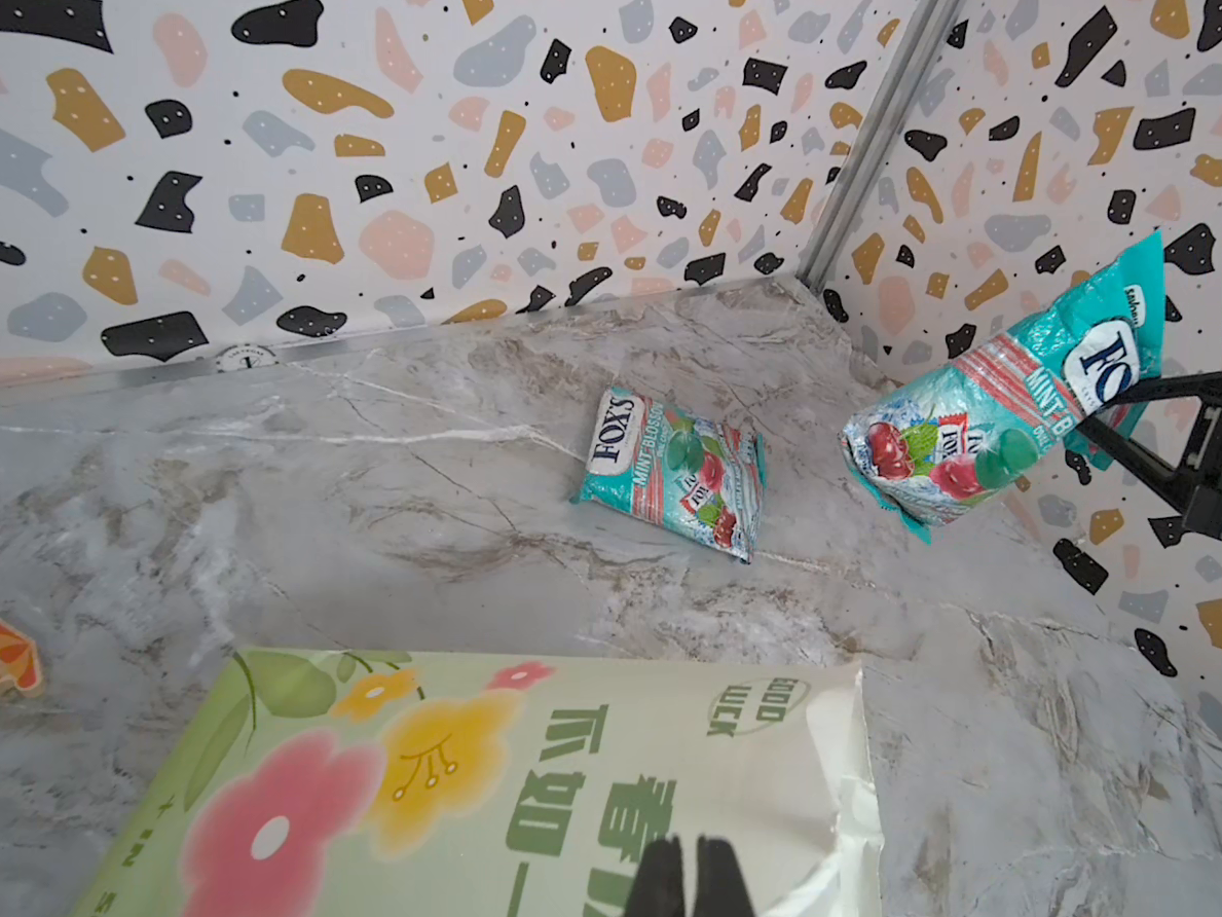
Q1. If a tape measure were stretched from the teal packet seen at (673, 466) to the green packet seen at (352, 903), which way would it unroll in the image, right or left?
A1. left

Q2. Would it be a mistake to describe the teal packet seen at (673, 466) as being to the right of the green packet seen at (352, 903) in this photo?
A2. no

